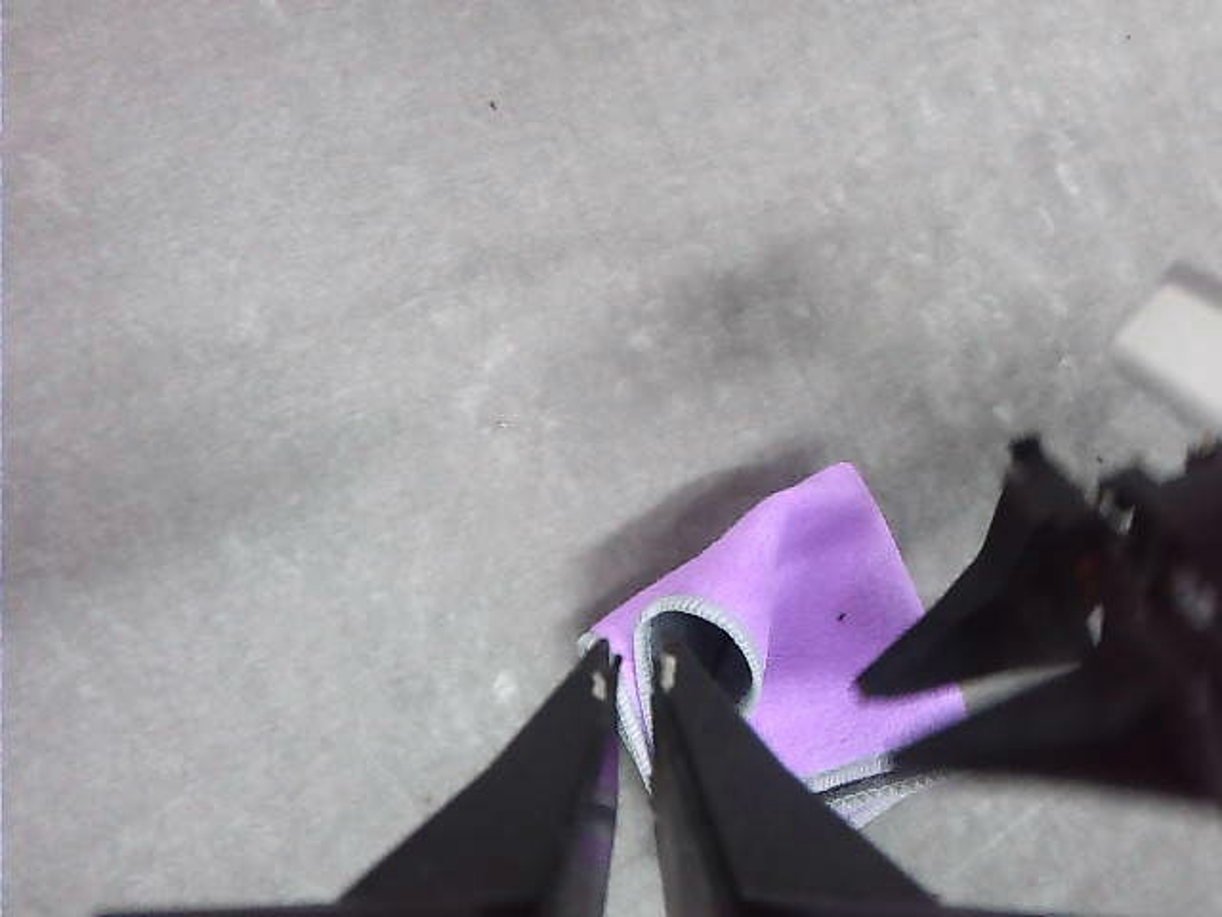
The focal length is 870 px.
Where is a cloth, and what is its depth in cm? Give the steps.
Position in the image: (791, 602)
Edge pixels: (712, 545), (829, 788)
Size in pixels = √((829 - 712)² + (788 - 545)²) = 270 px
Real size ≈ 10.0 cm
Depth = focal length · real size / size in pixels = 870 · 10.0 / 270 = 32.2 cm
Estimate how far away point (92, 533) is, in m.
0.28
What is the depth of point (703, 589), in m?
0.28
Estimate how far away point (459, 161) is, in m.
0.34
